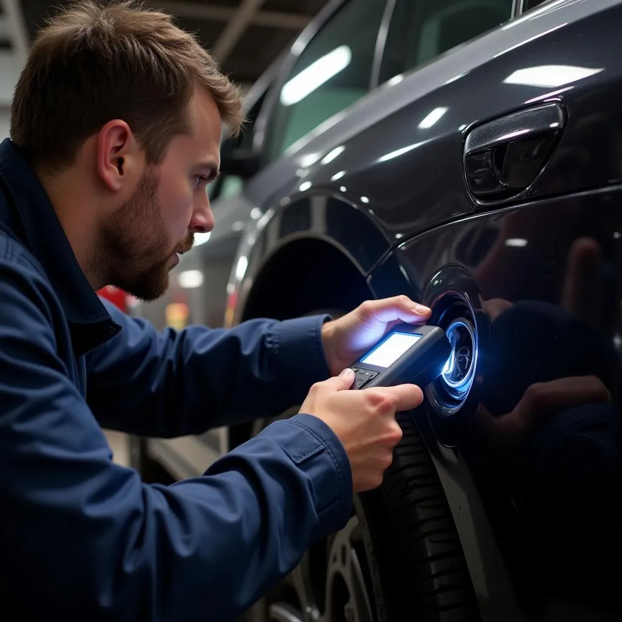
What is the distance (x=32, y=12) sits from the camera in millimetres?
5730

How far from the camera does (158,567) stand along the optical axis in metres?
0.65

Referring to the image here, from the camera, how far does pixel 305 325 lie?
1.17 m

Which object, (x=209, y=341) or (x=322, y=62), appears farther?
(x=322, y=62)

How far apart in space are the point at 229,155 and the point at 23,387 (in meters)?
1.35

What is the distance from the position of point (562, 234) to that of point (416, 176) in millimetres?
267

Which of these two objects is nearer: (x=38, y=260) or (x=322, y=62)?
(x=38, y=260)

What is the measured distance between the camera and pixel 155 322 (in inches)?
117

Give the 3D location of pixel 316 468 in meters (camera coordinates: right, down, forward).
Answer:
(0.01, 0.17, 0.74)

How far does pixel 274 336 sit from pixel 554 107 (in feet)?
2.16

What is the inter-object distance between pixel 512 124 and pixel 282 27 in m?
5.99

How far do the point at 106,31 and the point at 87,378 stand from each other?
1.86 ft

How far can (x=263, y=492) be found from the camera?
0.72 m

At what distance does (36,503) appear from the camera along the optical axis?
2.02 feet

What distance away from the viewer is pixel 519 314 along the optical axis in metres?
0.68

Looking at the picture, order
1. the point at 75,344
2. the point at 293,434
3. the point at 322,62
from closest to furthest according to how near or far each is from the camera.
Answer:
the point at 293,434 < the point at 75,344 < the point at 322,62

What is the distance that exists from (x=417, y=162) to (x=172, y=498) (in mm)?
482

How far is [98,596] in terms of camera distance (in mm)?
622

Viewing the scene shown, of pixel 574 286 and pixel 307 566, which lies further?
pixel 307 566

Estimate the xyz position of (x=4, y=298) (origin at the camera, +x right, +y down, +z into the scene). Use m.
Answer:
(-0.30, -0.01, 0.68)

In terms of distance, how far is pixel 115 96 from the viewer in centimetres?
92

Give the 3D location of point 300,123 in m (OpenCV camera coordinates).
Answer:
(-0.03, -0.53, 2.01)

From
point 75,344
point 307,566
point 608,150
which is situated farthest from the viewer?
point 307,566
